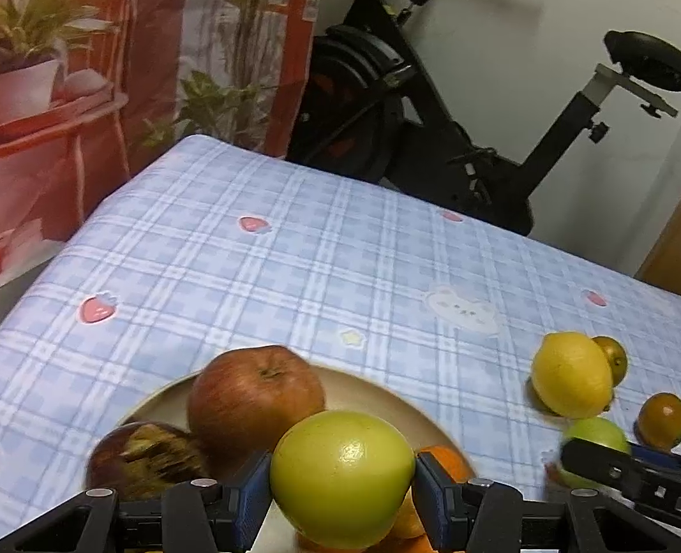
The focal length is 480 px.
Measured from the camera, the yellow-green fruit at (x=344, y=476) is 12.1 cm away.
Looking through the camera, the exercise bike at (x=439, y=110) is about 108.7 cm away.
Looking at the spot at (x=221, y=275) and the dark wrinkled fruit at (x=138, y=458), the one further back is the spot at (x=221, y=275).
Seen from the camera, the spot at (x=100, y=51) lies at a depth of 64.9 cm.
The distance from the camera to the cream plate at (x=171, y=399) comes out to 21.7 cm.
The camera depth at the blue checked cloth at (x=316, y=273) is 36.7 cm.
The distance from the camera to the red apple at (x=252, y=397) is 18.8 cm.
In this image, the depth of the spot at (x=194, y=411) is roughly 19.1 cm.
